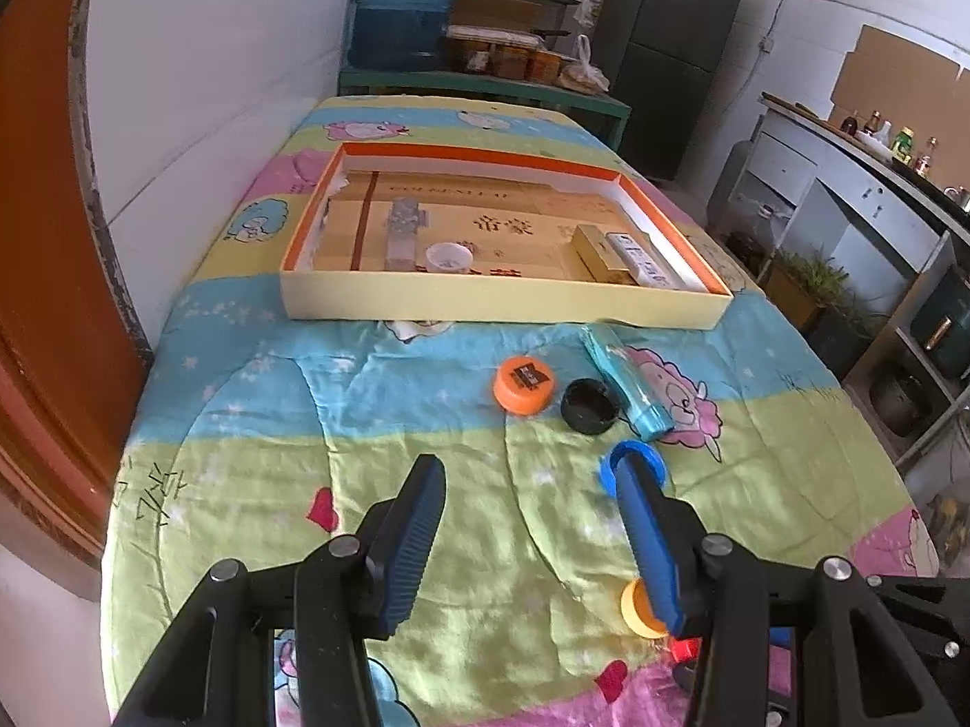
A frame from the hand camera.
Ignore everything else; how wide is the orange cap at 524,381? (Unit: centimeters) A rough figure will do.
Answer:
3 centimetres
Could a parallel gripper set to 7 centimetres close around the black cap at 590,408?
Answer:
Yes
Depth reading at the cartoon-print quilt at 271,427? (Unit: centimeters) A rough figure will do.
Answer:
16 centimetres
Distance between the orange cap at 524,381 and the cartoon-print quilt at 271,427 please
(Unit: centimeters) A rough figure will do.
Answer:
12 centimetres
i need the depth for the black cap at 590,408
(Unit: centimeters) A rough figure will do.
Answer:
21 centimetres
